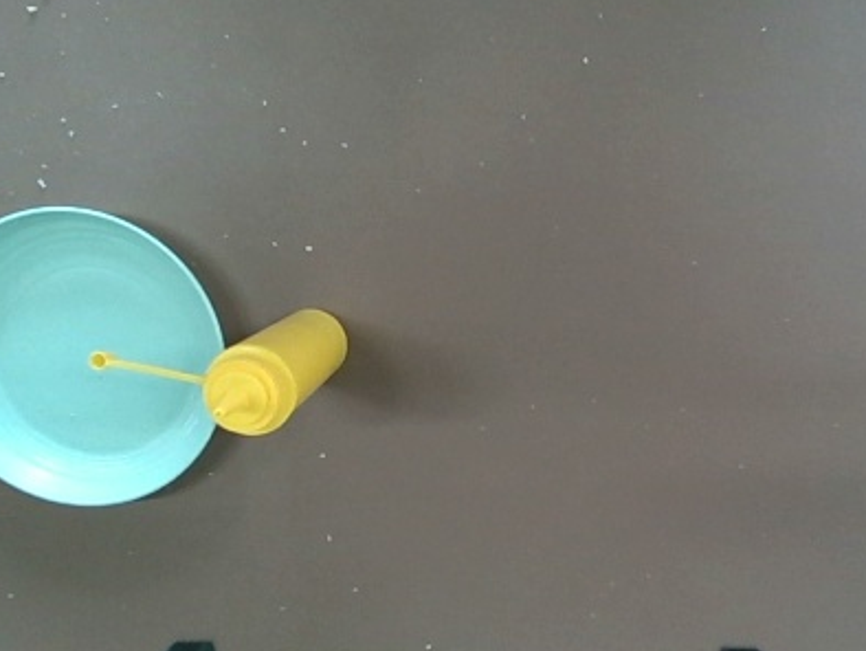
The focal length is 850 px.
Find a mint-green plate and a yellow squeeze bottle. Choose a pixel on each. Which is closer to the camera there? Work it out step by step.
Mint-green plate: at (47, 287), depth ~ 55.9 cm
Yellow squeeze bottle: at (267, 374), depth ~ 42.9 cm
Depths: 42.9 < 55.9
Closer: yellow squeeze bottle
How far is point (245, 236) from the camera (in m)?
0.557
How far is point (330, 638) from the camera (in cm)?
61.3
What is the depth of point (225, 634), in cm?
61.3
